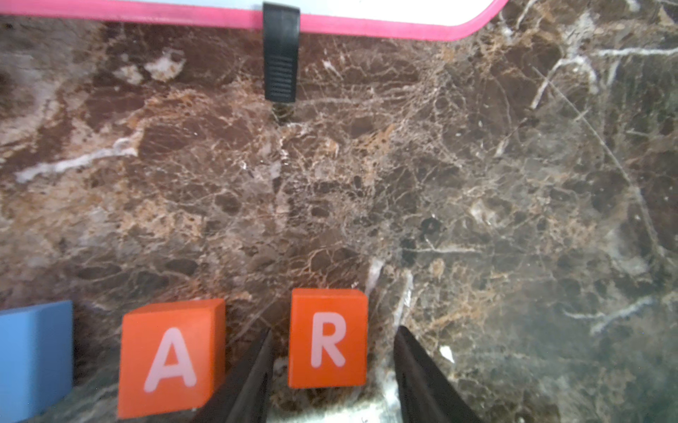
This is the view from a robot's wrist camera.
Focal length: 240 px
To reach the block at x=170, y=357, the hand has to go left.
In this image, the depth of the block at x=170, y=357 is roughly 7.9 cm.
